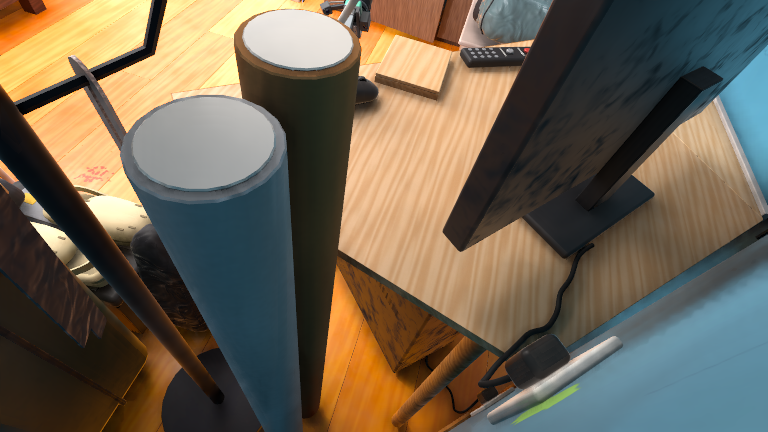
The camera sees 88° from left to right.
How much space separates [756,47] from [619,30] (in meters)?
0.452

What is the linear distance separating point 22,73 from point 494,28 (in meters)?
1.789

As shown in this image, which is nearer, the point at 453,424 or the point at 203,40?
the point at 453,424

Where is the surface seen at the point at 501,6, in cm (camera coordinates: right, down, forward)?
(40.1, -71.6, 135.3)

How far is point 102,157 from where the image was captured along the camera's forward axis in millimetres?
1346

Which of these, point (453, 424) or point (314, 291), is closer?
point (314, 291)

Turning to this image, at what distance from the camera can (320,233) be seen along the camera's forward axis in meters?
0.332

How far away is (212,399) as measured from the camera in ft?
2.965

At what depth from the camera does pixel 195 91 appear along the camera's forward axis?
1.918 feet

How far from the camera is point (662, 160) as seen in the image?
661mm

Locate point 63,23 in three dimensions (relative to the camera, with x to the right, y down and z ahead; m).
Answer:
(-1.408, -0.845, 1.739)

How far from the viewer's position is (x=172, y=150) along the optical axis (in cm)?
17.5

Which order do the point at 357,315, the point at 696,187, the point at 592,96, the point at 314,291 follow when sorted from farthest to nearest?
the point at 357,315 > the point at 696,187 > the point at 314,291 > the point at 592,96

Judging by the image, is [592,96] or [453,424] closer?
[592,96]

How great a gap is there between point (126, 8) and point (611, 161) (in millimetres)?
2243

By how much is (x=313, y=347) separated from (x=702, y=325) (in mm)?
484

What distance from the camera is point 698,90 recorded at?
389mm

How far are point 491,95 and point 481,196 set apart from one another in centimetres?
41.6

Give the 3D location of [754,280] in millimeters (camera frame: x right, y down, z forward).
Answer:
(180, 31, 192)

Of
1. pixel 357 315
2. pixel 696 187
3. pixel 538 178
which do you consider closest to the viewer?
pixel 538 178

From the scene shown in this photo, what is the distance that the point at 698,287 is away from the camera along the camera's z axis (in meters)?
0.404

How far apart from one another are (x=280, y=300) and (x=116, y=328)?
703 mm

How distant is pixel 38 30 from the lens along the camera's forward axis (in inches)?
66.37
